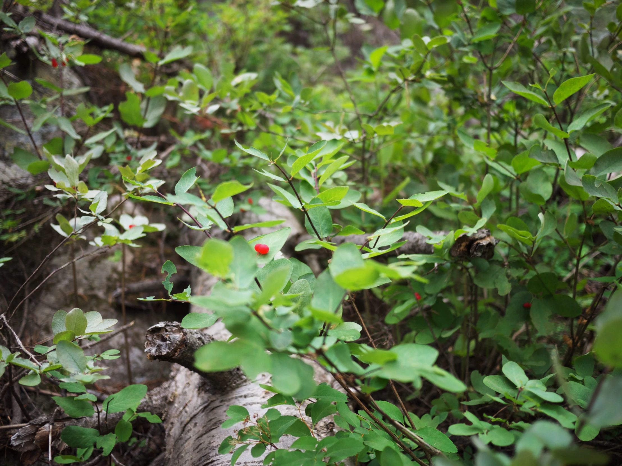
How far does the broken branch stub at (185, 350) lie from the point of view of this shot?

27.4 cm.

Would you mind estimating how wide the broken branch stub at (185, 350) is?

2.6 cm.

